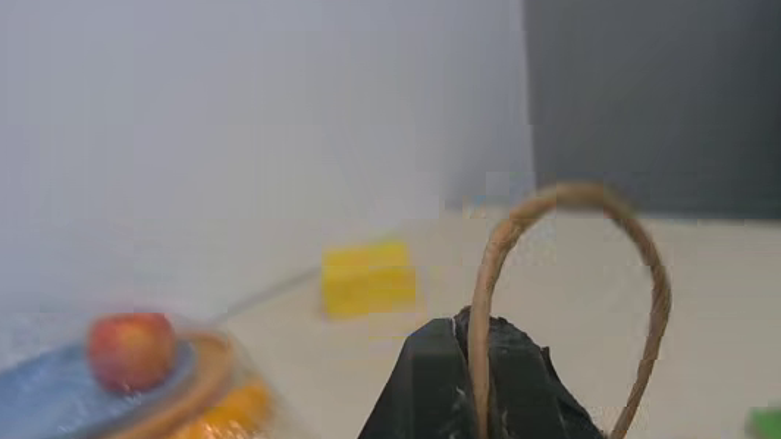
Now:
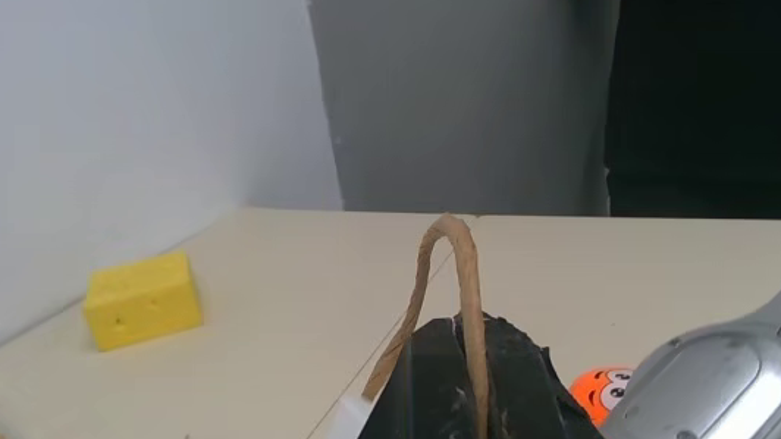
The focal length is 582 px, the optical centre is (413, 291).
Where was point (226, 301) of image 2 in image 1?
[437, 284]
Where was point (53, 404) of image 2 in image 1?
[294, 356]
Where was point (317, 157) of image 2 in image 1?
[520, 158]
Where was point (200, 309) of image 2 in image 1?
[415, 288]
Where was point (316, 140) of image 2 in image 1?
[520, 141]
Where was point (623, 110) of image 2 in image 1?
out of view
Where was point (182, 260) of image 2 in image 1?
[402, 244]
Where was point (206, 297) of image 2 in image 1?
[418, 279]
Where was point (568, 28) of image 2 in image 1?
out of view
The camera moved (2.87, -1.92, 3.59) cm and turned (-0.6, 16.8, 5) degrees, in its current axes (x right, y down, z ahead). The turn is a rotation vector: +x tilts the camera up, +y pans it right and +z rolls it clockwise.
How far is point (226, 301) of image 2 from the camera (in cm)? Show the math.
Same point in image 1: (437, 284)
Lens distortion: small
Without the rotation = (437, 284) rotated by (0.6, -16.8, -5) degrees = (262, 283)
Disparity in x = 262 − 226 = 36 px
Pixels from centre = 262 − 413 = -151 px
Depth = (focal length × move right − pixels from centre × move ahead) ÷ disparity = (582 × 2.87 − (-151) × 3.59) ÷ 36 = (1670.34 − (-542.09)) ÷ 36 = 2212.43 ÷ 36 = 61.5 cm
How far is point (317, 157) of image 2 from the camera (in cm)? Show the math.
Same point in image 1: (520, 158)
Lens distortion: small
Without the rotation = (520, 158) rotated by (0.6, -16.8, -5) degrees = (336, 151)
Disparity in x = 336 − 317 = 19 px
Pixels from centre = 336 − 413 = -77 px
Depth = (focal length × move right − pixels from centre × move ahead) ÷ disparity = (582 × 2.87 − (-77) × 3.59) ÷ 19 = (1670.34 − (-276.43)) ÷ 19 = 1946.77 ÷ 19 = 102.5 cm
